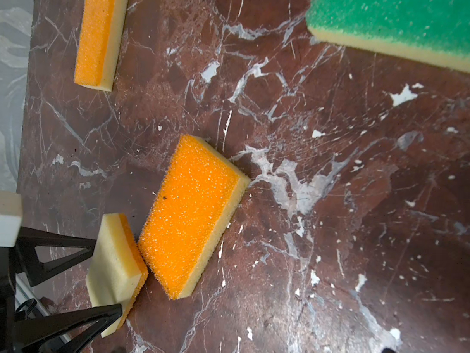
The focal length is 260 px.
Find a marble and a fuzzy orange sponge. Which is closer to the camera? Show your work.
Marble: pixel (428, 229), depth ≈ 13.5 cm
Fuzzy orange sponge: pixel (203, 186), depth ≈ 20.4 cm
Comparison: 13.5 < 20.4
Answer: marble
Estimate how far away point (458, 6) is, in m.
0.115
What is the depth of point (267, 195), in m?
0.194
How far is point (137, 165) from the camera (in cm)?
29.3
